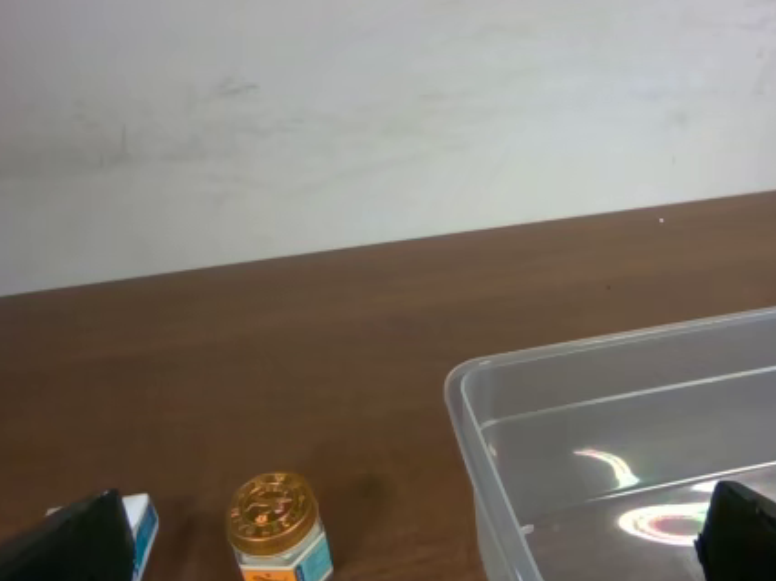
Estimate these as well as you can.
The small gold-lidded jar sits 6.8 inches from the gripper's fingertips.
